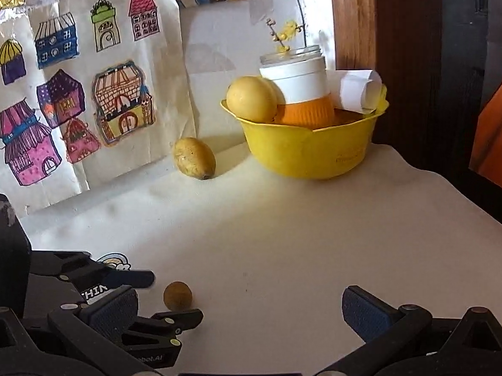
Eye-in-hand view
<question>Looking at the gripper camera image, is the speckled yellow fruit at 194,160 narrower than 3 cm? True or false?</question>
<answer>False.</answer>
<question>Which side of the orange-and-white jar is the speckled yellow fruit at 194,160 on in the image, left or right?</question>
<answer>Left.</answer>
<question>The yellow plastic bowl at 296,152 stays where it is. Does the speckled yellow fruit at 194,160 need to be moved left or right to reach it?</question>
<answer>Right.</answer>
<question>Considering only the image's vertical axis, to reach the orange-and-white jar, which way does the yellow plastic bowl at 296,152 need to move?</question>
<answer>Up.</answer>
